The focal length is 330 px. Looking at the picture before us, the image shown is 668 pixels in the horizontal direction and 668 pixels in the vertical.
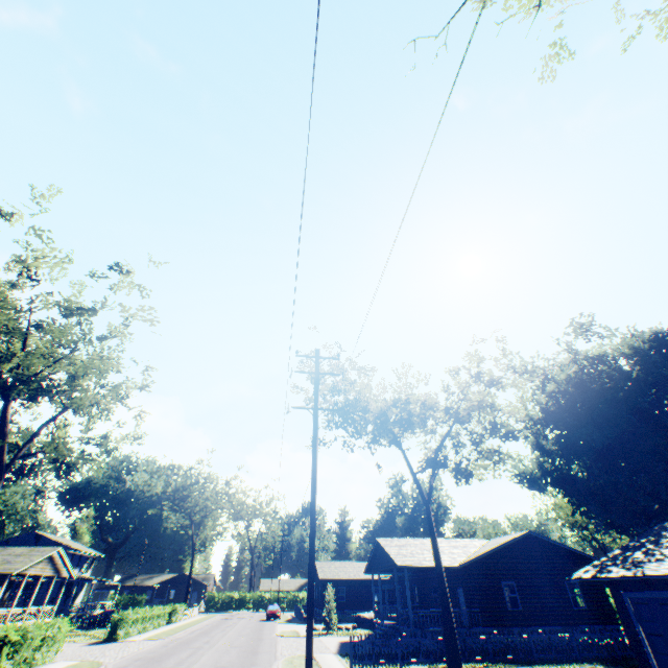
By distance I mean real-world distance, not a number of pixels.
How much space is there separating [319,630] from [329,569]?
16161 mm

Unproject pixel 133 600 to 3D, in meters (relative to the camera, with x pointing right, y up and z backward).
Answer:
(-39.55, -52.50, -65.75)

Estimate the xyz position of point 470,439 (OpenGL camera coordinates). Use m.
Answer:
(7.93, -6.17, -19.45)

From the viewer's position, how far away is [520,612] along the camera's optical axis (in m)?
23.1

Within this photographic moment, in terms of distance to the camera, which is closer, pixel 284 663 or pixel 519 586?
pixel 284 663

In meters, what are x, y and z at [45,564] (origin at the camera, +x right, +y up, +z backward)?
(-27.65, -22.05, -32.00)

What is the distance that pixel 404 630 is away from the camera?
2292cm

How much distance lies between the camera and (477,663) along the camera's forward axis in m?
17.6

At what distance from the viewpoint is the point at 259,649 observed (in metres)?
22.2

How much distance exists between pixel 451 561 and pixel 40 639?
24.8 metres

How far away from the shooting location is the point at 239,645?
2406 cm

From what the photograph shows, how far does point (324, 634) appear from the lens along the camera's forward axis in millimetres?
30094

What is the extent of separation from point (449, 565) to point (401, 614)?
4903 millimetres

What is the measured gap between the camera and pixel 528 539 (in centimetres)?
2600

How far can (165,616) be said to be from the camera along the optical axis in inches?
1469

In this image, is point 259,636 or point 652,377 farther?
point 652,377

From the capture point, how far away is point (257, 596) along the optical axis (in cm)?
6875

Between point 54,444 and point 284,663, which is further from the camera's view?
point 54,444

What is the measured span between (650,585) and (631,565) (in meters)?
0.74

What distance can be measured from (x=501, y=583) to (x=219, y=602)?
66838 mm

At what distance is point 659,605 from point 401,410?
16.8m

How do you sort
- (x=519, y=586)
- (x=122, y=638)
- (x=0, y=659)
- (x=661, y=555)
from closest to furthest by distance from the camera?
(x=661, y=555) < (x=0, y=659) < (x=519, y=586) < (x=122, y=638)

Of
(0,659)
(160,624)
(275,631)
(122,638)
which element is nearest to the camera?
(0,659)
